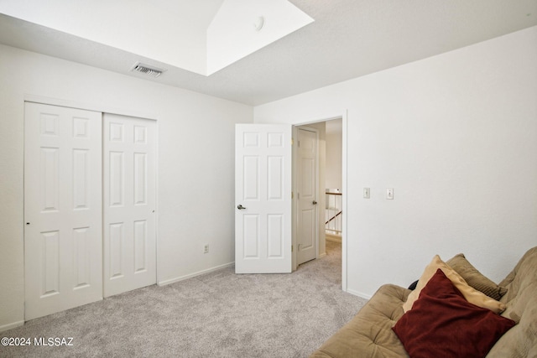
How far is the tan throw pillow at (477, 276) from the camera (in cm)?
150.8
